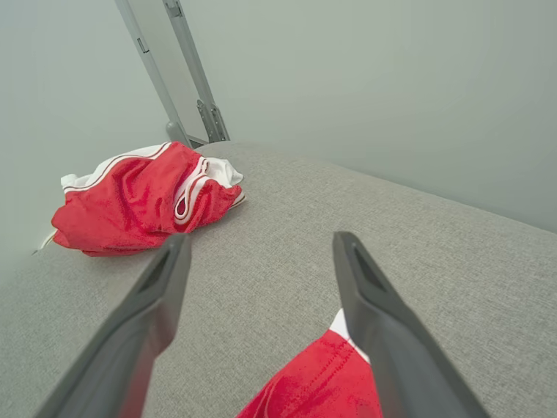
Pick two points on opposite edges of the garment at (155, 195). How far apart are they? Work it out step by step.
True size ~ 17.4 cm
Edges: (55, 227), (235, 170)
Size in pixels = sqrt((235 - 55)**2 + (227 - 170)**2) = 189 px
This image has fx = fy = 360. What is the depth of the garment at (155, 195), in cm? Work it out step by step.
Distance from the camera = focal length * true size / size in pixels = 360 * 17.4 / 189 = 33.1 cm
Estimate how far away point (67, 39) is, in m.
0.66
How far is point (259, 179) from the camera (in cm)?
37.7
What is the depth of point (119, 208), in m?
0.33
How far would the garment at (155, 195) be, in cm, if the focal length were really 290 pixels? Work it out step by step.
Distance from the camera = focal length * true size / size in pixels = 290 * 17.4 / 189 = 26.7 cm
